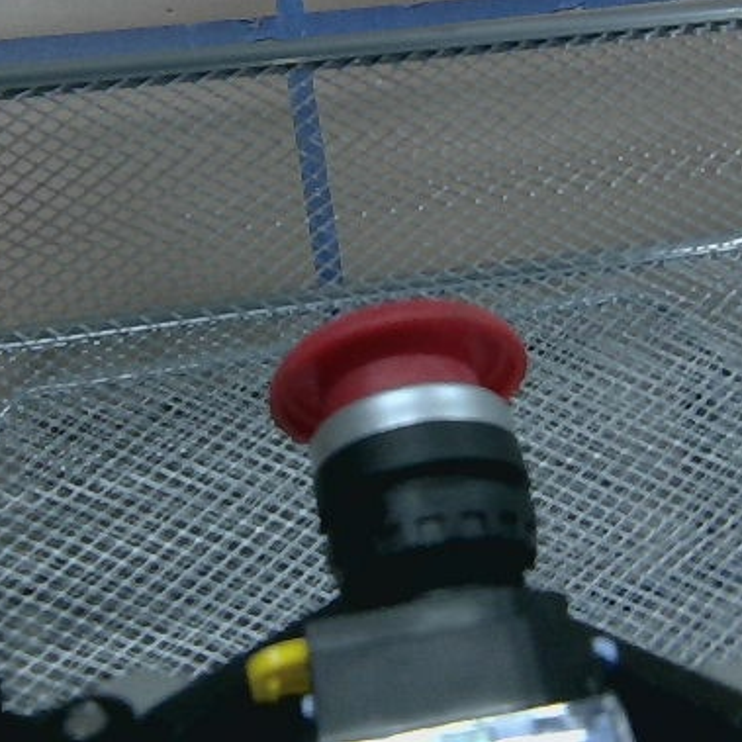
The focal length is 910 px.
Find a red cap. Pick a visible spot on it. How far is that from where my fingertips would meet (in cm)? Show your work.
Where the fingertips would meet: pixel (421, 602), depth ~ 16.0 cm
Red cap: pixel (400, 343), depth ~ 15.6 cm
Ahead = object depth - fingertip depth = 15.6 - 16.0 = -0.4 cm
Right of the fingertips ~ -0.4 cm
Down from the fingertips ~ -4.6 cm
Straight-line distance = sqrt(ahead**2 + right**2 + down**2) = sqrt((-0.4)**2 + (-0.4)**2 + (-4.6)**2) = 4.6 cm
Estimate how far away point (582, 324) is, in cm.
34.9
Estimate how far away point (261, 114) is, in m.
0.348
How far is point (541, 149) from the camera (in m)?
0.362
